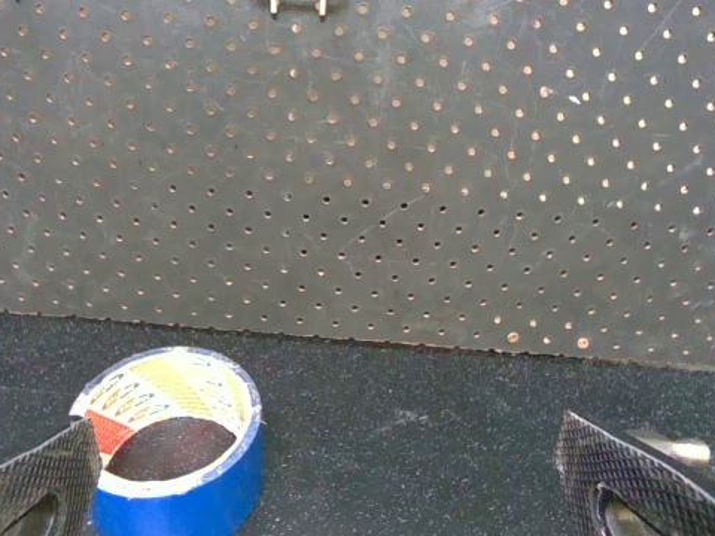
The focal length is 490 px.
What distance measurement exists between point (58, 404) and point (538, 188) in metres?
0.326

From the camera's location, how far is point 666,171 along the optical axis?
1.047 ft

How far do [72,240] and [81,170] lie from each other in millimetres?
51

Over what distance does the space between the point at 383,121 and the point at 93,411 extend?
23.0 centimetres

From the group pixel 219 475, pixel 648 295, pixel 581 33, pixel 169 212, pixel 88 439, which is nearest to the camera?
pixel 88 439

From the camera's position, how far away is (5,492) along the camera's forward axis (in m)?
0.067

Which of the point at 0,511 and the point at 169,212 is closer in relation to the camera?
the point at 0,511

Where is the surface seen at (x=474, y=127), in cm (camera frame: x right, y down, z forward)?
(7.2, -8.7, 30.7)

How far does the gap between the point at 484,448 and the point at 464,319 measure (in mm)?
95

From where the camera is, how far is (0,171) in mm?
310

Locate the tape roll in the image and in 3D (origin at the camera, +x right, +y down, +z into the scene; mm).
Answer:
(172, 436), at (-106, 96, 270)

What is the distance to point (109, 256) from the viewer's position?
332 mm

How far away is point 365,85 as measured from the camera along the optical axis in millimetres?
297

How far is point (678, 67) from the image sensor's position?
11.74 inches

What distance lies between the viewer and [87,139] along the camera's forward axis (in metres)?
0.304

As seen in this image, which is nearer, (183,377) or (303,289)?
(183,377)

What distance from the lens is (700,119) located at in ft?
1.014

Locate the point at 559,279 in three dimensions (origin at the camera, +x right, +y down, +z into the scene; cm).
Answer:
(13.8, 0.8, 34.3)
